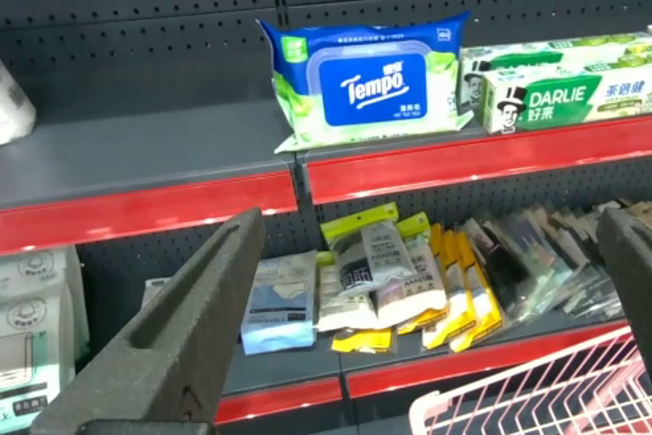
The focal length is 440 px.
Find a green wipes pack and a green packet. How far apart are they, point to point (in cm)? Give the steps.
Green wipes pack: at (365, 78), depth ≈ 38.9 cm
Green packet: at (542, 97), depth ≈ 41.2 cm
Offset in the image plane ≈ 16.6 cm
Depth offset = 41.2 - 38.9 = 2.3 cm
Total distance = √(offset in the image plane² + depth offset²) = √(16.6² + 2.3²) = 16.8 cm
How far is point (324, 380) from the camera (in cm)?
71.9
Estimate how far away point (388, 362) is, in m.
0.726
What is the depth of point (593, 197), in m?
0.956
